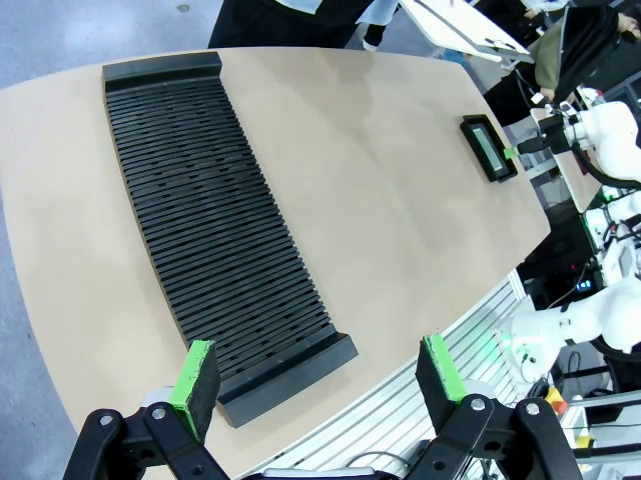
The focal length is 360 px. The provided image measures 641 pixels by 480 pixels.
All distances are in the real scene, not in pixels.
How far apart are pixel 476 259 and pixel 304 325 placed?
1.403ft

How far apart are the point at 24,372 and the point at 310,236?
113.0 centimetres

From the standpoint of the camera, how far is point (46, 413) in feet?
2.855

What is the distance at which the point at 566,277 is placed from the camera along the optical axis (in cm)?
231.4

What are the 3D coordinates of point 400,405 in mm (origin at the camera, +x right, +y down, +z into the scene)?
(160, 321, 669)

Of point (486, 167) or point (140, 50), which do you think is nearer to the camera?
point (486, 167)

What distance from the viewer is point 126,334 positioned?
340mm

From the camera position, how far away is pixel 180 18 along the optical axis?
1.557m

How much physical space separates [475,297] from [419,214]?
0.197 m

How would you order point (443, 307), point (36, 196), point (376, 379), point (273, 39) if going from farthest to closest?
point (273, 39)
point (443, 307)
point (376, 379)
point (36, 196)

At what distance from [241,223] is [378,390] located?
430 mm

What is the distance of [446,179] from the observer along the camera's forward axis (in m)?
0.720

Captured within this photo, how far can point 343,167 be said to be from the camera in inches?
22.88

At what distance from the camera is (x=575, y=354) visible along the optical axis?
232.6 cm

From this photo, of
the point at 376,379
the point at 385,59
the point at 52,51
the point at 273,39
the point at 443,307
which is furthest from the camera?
the point at 52,51

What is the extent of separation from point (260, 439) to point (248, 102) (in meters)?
0.475

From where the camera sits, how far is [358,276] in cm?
52.5

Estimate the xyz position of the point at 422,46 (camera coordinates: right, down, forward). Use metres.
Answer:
(0.835, -1.631, 2.586)

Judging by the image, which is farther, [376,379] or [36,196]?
[376,379]

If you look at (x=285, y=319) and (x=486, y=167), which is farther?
(x=486, y=167)

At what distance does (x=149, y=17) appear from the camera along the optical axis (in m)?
1.461

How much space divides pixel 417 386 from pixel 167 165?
625mm

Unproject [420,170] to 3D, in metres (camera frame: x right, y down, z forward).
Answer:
(0.196, -0.147, 0.683)
